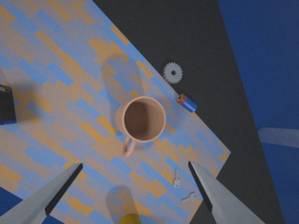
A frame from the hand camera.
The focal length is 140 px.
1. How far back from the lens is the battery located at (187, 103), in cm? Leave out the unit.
35.6
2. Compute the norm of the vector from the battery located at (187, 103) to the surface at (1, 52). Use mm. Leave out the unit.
377
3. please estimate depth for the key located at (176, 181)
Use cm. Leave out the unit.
36.4
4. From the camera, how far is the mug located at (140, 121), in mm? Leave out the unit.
333
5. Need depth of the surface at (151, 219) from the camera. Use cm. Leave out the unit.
34.0
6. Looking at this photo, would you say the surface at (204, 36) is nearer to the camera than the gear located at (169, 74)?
no
